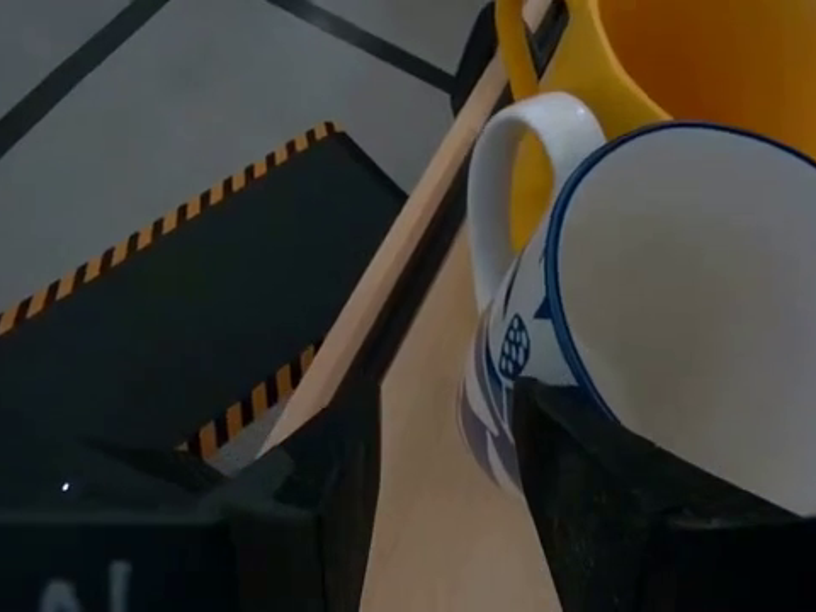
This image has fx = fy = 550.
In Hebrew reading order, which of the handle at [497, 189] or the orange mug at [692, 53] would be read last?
The handle.

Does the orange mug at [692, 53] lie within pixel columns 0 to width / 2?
No.

